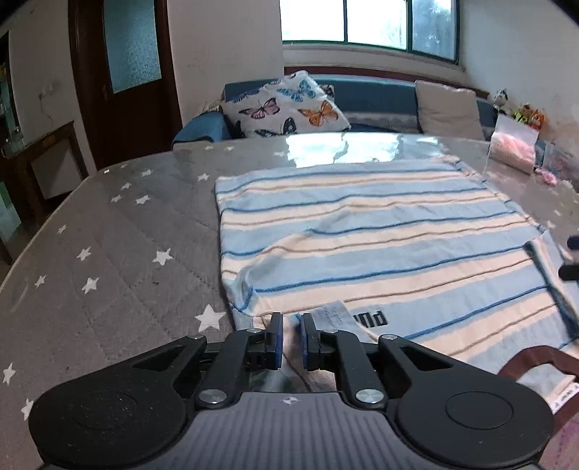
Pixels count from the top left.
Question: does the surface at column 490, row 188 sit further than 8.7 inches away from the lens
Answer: yep

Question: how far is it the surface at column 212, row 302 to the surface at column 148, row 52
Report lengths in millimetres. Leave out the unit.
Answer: 2460

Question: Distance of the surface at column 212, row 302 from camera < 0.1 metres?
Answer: nope

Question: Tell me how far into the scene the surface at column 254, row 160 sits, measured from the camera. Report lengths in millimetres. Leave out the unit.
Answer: 419

